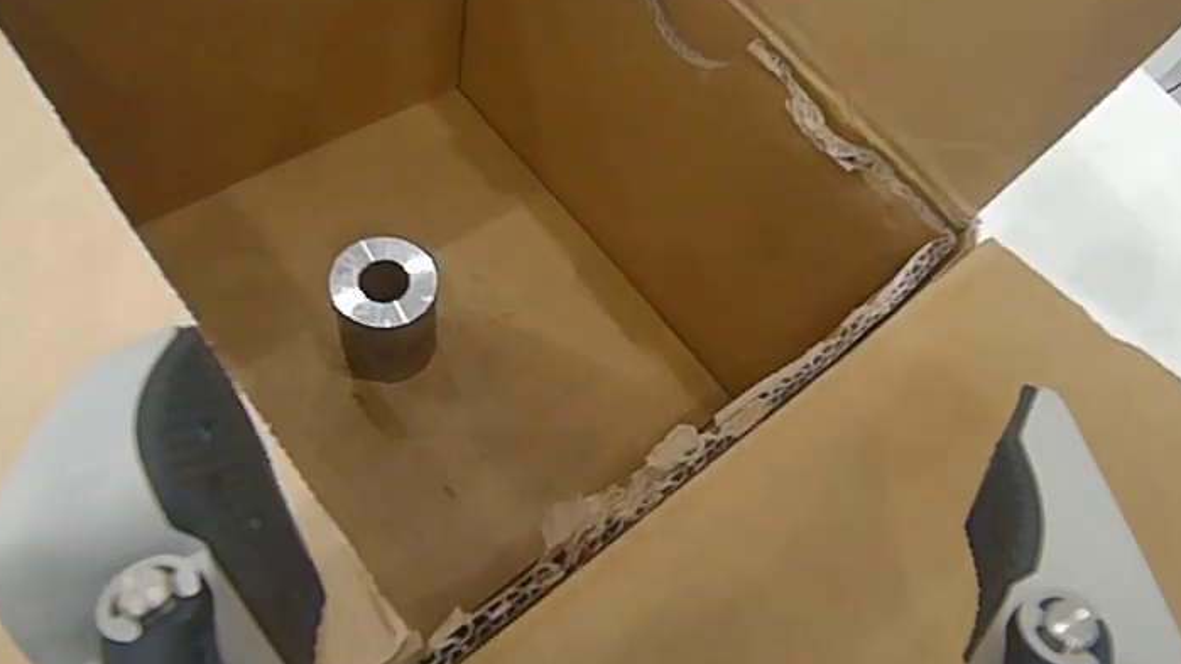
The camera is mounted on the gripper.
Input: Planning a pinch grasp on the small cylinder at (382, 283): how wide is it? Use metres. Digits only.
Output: 0.04
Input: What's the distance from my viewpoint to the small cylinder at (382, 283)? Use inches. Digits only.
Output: 12
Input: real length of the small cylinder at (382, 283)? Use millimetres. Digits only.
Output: 56
